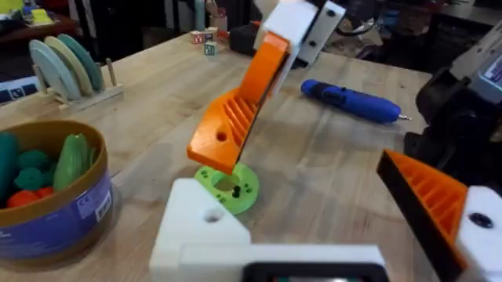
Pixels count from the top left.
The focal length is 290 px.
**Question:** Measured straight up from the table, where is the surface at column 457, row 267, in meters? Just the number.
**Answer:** 0.215

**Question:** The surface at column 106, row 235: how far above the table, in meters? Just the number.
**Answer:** 0.000

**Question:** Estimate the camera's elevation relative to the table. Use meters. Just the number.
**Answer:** 0.288

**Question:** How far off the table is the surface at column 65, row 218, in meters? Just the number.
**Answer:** 0.070

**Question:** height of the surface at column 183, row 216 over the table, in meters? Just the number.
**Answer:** 0.217

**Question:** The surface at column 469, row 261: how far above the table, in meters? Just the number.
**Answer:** 0.221

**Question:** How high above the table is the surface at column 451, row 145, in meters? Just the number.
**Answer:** 0.088

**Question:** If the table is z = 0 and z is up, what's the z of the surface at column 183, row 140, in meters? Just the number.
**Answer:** 0.000

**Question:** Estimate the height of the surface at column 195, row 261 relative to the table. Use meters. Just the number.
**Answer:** 0.223

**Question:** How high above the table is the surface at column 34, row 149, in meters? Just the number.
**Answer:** 0.070

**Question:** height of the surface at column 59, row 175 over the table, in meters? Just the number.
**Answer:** 0.086

